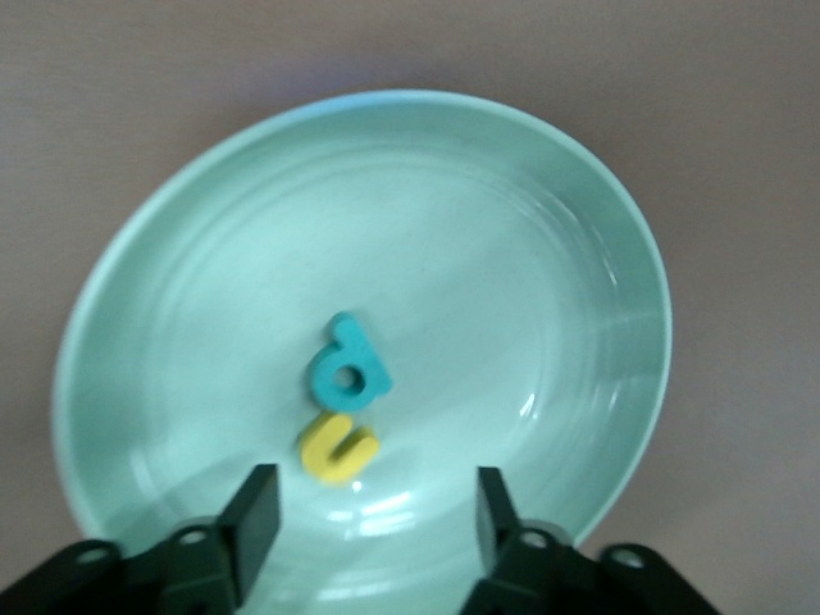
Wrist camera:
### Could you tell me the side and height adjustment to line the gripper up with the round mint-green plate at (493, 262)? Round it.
Right 2 inches, then up 3 inches

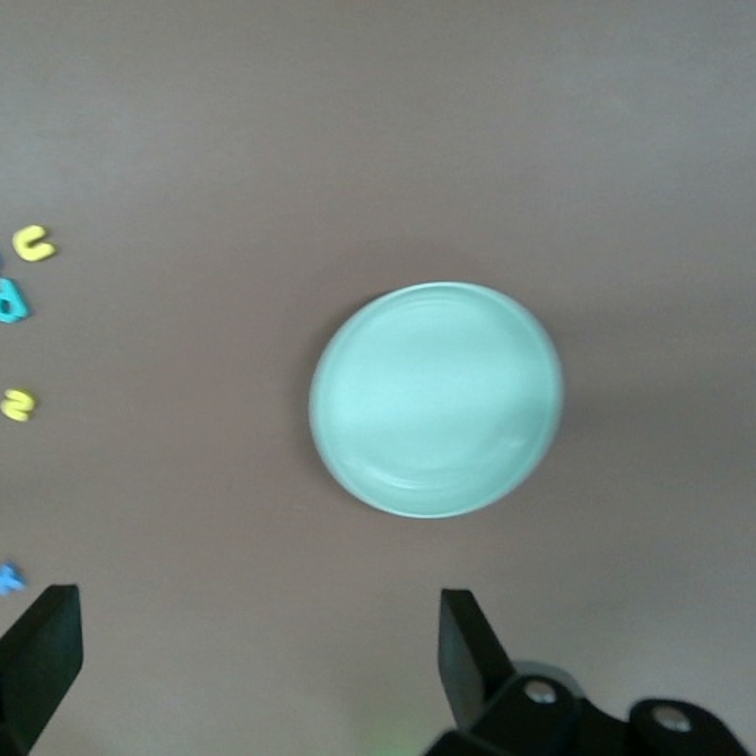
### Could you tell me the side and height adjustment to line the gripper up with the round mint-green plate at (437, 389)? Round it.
Right 5 inches, then up 0 inches

